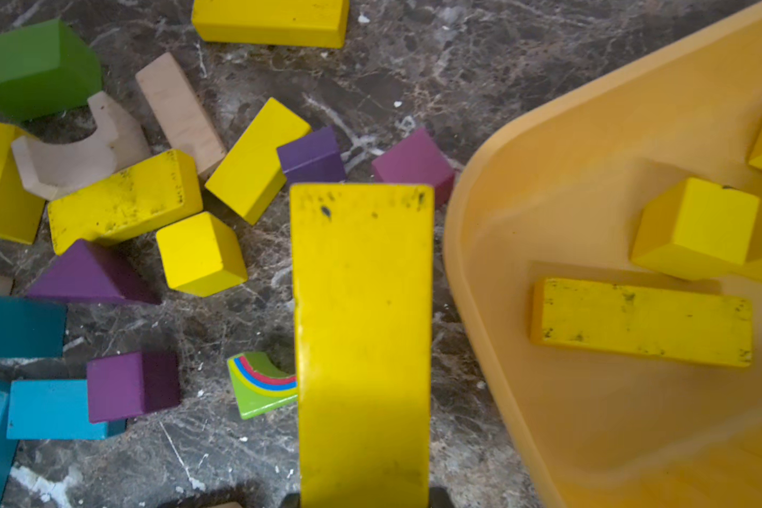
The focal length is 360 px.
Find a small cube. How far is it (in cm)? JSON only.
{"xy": [697, 222], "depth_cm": 15.6}
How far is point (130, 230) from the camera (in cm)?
19.9
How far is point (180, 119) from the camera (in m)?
0.208
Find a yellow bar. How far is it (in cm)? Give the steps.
Position in the image: (361, 227)
Edges: (299, 392), (429, 392)
Size in pixels = 429 - 299 = 130 px
Real size ≈ 2.8 cm
Depth = focal length × real size / size in pixels = 360 × 2.8 / 130 = 7.8 cm
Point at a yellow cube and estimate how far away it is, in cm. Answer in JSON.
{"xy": [204, 265], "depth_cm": 17.9}
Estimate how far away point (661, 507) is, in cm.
14.9
